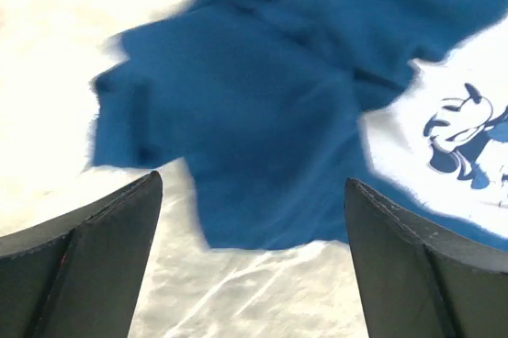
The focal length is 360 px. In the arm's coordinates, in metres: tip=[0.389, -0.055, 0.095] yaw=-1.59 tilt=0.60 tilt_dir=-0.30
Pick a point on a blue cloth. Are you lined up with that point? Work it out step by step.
Blue cloth: at (252, 84)
Where the gripper would land if lowered vertically: (236, 139)
Error right in the image ≈ 0.009 m
Error up in the image ≈ 0.031 m
Image right, in the arm's axes = (cos(yaw), sin(yaw)) = (cos(-1.59), sin(-1.59)) = (-0.019, -1.000)
Image up, in the arm's axes = (-sin(yaw), cos(yaw)) = (1.000, -0.019)
Move = error right × image right + error up × image up = 0.009 × (-0.019, -1.000) + 0.031 × (1.000, -0.019) = (0.031, -0.010) m
Goal = tip + move = (0.389, -0.055) + (0.031, -0.010) = (0.420, -0.065) m
Length of the move = √(0.031² + (-0.010)²) = 0.033 m
Lined up (within 0.02 m)? 0.033 ≥ 0.02, so no
